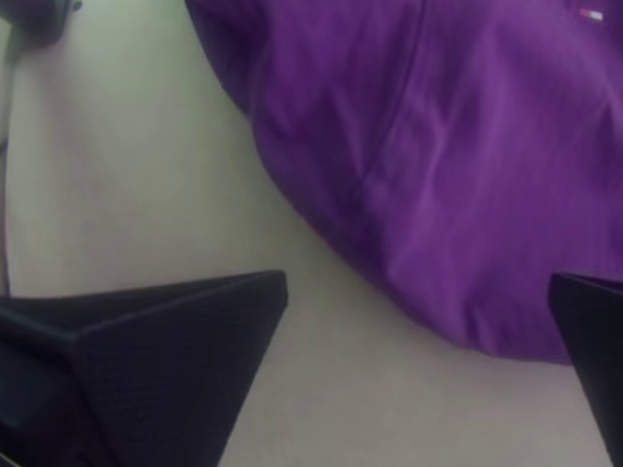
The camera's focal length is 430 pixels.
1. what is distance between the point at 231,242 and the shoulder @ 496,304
10.7 centimetres
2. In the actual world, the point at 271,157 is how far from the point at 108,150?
10.5 centimetres
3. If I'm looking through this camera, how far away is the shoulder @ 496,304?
13.0 centimetres
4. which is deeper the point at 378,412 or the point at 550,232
the point at 378,412
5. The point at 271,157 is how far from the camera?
13.0 centimetres
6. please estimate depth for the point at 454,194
12.4 centimetres
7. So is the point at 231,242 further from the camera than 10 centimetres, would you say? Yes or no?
yes
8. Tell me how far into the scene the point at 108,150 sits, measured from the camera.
18.7 centimetres
